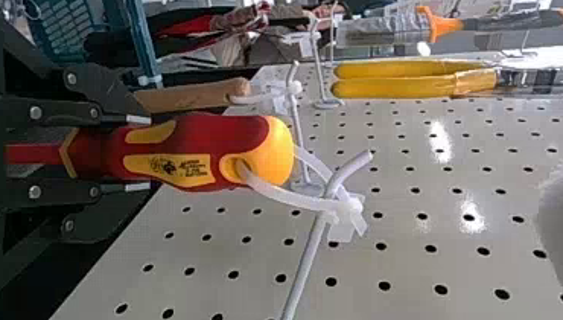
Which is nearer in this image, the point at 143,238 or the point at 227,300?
the point at 227,300

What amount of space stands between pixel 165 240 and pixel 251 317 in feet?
0.31

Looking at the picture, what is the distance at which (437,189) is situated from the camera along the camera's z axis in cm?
25.2

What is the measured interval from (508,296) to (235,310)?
145 millimetres

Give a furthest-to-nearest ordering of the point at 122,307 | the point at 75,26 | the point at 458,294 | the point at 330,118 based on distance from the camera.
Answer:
the point at 75,26 > the point at 330,118 > the point at 122,307 > the point at 458,294

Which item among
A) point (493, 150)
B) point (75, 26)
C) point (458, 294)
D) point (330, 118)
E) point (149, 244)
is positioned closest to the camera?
point (458, 294)

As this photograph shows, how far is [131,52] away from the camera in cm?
35.8

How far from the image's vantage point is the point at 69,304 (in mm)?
201

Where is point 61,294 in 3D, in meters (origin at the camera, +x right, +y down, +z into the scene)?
(-0.138, 0.084, 0.208)

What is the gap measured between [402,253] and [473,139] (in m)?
0.17

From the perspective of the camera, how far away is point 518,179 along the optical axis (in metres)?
0.25

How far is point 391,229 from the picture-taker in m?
0.22

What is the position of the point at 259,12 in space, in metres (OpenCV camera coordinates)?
(-0.023, -0.156, 0.346)

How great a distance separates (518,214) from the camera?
220 millimetres

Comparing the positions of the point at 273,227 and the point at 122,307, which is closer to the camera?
the point at 122,307

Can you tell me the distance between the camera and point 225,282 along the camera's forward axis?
20.2 cm

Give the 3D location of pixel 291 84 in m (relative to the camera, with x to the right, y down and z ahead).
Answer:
(0.007, -0.051, 0.223)

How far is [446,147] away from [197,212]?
0.23 m

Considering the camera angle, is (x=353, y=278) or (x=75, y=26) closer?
(x=353, y=278)

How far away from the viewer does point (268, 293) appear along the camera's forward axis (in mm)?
192

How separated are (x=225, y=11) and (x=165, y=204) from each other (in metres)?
0.22

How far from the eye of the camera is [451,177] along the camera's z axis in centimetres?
26.4

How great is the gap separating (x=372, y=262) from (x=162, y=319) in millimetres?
125
